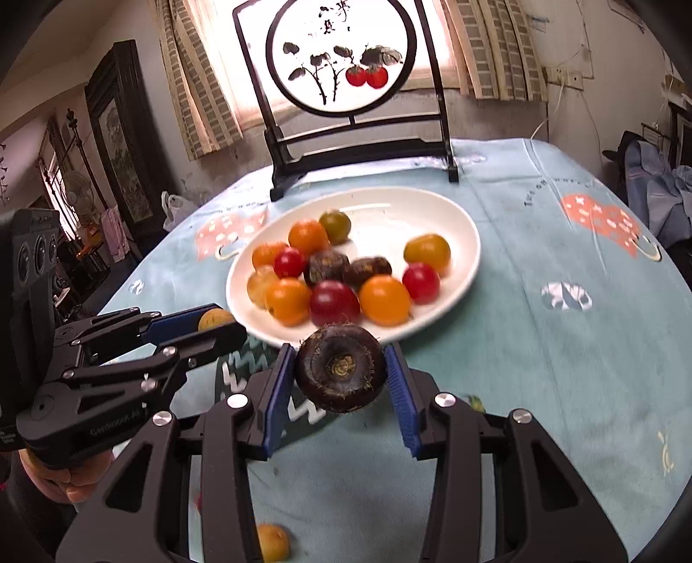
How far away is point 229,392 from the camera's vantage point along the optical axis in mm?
195

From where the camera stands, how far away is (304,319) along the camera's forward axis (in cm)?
22.7

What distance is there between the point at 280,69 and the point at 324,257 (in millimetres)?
452

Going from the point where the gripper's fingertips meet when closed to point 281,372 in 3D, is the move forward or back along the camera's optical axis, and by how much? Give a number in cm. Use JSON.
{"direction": "back", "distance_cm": 3.1}

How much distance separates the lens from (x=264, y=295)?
0.762ft

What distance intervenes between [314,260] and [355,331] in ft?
0.440

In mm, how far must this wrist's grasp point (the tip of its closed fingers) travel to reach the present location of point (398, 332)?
46

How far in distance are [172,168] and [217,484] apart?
181.8 cm

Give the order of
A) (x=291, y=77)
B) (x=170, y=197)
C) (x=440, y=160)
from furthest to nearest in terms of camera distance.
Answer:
(x=170, y=197) → (x=440, y=160) → (x=291, y=77)

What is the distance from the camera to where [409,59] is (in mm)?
308

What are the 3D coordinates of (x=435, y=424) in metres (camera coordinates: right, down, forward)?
(0.029, 0.044, 0.070)

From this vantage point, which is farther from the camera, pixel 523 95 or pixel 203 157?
pixel 203 157

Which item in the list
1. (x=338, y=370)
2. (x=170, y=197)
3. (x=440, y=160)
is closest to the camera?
(x=338, y=370)

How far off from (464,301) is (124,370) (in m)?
0.232

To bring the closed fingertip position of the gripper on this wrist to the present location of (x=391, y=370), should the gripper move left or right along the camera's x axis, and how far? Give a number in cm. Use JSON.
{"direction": "right", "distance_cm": 1.9}

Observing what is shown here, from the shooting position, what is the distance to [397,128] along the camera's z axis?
93.9cm

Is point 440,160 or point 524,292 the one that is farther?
point 440,160

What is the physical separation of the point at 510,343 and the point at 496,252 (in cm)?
10.8

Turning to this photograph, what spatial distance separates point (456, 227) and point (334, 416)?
0.691ft

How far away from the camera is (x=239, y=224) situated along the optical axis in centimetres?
43.7

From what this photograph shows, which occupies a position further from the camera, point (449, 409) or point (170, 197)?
point (170, 197)

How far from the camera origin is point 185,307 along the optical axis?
0.972 feet

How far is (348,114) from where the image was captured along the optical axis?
0.427 m

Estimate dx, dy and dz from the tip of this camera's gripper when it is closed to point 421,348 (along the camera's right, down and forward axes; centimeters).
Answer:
(5.7, 1.1, 5.6)

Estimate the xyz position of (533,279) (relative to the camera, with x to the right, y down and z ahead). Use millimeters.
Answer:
(166, -3, 190)

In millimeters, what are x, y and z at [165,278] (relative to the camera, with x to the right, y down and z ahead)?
(-296, -7, 372)

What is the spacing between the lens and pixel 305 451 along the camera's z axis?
148 millimetres
